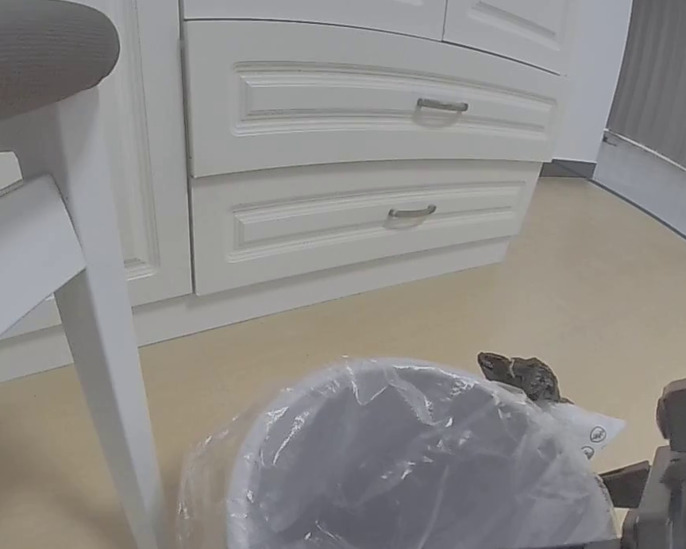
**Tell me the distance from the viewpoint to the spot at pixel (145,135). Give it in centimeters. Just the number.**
43.8

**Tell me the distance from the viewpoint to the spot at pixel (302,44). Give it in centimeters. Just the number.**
49.3

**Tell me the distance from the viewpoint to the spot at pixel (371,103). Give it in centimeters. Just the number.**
59.4

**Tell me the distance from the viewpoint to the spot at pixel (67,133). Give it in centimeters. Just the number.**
11.6

